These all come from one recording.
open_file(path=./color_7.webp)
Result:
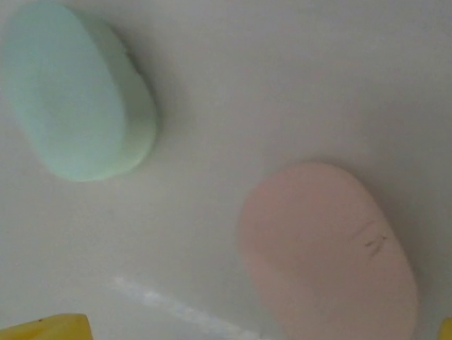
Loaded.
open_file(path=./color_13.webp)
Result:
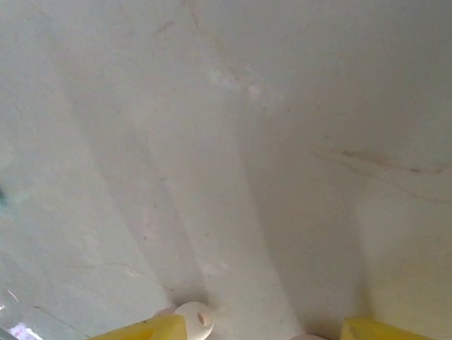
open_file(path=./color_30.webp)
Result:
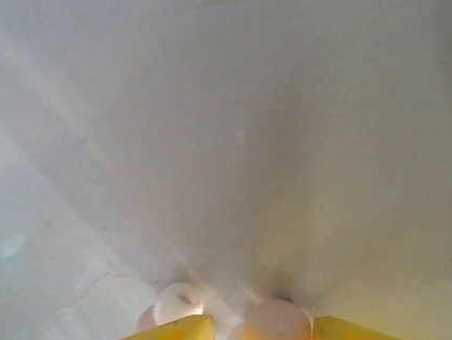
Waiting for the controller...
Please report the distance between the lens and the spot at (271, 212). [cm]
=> 7.9
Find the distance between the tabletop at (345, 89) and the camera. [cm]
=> 5.9
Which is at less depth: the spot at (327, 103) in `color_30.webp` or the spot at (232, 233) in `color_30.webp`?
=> spot at (327, 103) in `color_30.webp`
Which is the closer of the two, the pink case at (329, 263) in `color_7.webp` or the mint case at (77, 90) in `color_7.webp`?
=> pink case
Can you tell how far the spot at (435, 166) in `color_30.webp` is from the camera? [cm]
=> 5.9
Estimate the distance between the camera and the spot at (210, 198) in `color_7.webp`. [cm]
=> 14.5
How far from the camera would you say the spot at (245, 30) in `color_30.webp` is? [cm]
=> 6.1
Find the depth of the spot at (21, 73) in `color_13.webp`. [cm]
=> 10.8
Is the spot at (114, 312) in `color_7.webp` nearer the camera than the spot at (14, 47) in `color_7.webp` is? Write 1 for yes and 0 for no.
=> 0
